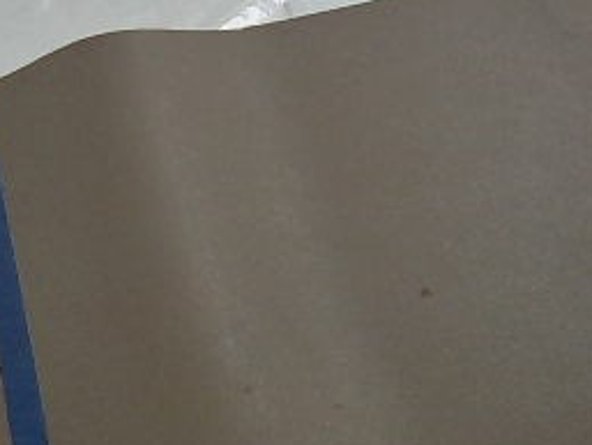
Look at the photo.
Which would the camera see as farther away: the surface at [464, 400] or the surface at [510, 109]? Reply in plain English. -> The surface at [510, 109].
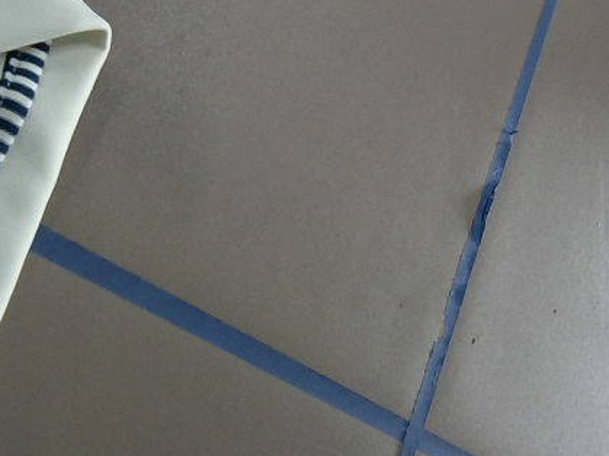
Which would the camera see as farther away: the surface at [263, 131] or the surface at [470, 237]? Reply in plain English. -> The surface at [470, 237].
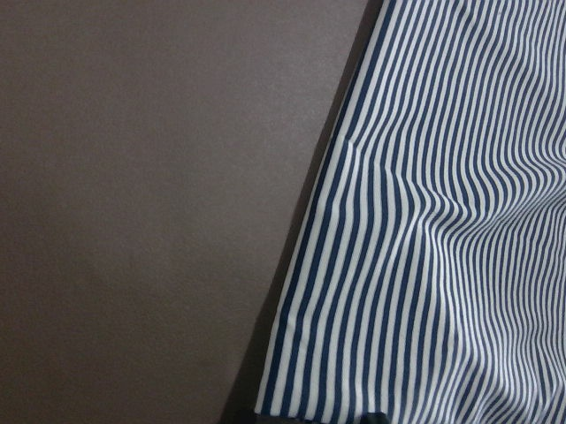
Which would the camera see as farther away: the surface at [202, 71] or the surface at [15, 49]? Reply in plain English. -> The surface at [202, 71].
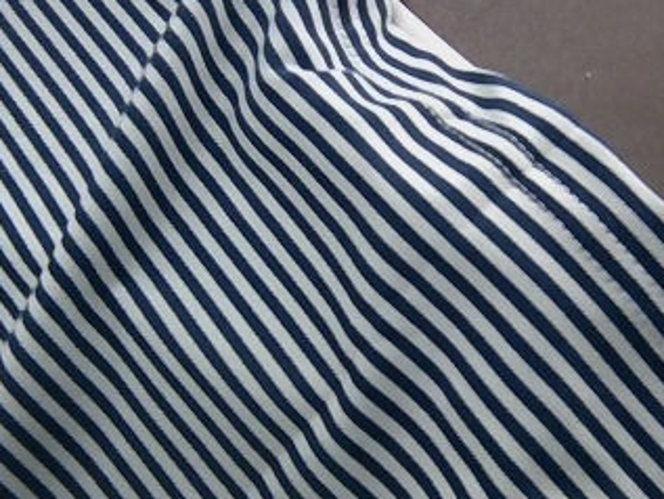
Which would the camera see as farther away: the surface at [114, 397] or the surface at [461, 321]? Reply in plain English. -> The surface at [114, 397].
